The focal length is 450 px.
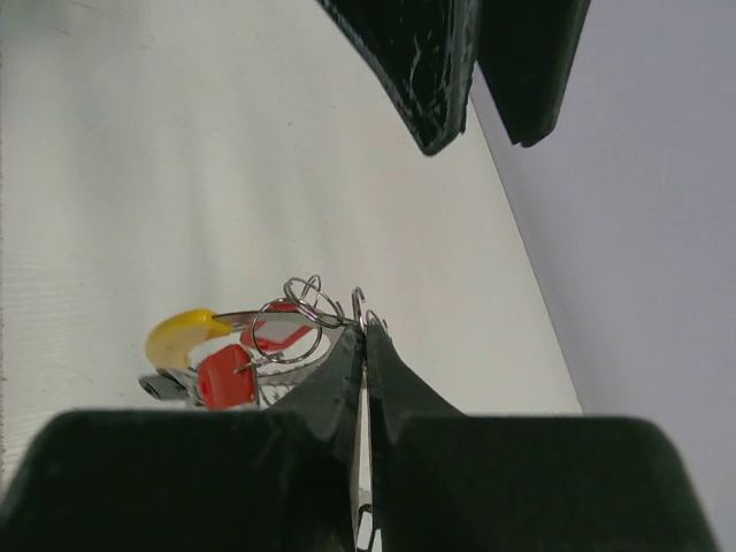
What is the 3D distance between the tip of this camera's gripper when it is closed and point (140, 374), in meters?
0.264

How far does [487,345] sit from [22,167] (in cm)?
53.6

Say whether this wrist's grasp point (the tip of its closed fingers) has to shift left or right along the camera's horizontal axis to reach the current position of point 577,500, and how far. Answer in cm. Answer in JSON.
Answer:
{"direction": "right", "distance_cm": 1.6}

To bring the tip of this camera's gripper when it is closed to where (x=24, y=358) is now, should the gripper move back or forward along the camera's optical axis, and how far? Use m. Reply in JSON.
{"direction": "forward", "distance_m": 0.152}

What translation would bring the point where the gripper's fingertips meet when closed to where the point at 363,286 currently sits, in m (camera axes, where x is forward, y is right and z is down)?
(0.364, -0.005, -0.009)

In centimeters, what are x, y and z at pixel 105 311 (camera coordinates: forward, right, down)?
(34.1, -20.3, 2.5)

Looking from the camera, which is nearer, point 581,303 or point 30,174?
point 30,174

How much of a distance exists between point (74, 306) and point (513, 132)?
33.0 centimetres

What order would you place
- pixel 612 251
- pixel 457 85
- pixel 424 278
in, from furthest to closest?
pixel 612 251 → pixel 424 278 → pixel 457 85

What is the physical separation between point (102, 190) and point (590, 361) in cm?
69.8

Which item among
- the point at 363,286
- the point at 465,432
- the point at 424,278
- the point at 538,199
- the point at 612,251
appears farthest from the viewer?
the point at 538,199

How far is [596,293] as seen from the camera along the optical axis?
702 mm

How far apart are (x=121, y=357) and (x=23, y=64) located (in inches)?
10.28

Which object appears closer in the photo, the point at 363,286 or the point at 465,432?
the point at 465,432

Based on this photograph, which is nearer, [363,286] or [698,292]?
[363,286]

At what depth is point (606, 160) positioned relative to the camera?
2.254ft

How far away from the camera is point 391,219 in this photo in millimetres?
585

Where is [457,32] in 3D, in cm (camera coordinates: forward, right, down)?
(10.4, 2.1, -5.8)

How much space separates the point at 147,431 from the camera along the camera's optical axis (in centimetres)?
3.3

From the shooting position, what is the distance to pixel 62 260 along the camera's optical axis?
336 mm

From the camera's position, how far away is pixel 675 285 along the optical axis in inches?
24.40

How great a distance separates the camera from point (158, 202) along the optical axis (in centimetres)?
39.9

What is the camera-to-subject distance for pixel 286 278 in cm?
45.3

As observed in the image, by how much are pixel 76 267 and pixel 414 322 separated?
0.350 metres

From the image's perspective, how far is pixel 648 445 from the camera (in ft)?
0.108

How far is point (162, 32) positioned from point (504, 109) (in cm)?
46.2

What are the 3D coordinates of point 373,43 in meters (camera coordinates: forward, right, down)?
(0.122, 0.001, -0.065)
